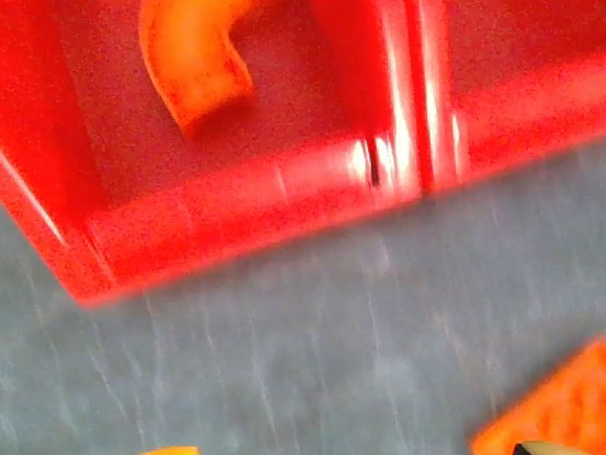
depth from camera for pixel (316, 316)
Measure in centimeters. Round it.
21 centimeters

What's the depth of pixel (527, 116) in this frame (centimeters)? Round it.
18 centimeters

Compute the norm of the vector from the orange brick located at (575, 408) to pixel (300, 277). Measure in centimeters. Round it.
11 centimeters

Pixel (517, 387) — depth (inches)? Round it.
8 inches

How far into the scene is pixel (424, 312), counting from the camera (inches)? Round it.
8 inches

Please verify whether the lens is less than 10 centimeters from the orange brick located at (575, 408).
No

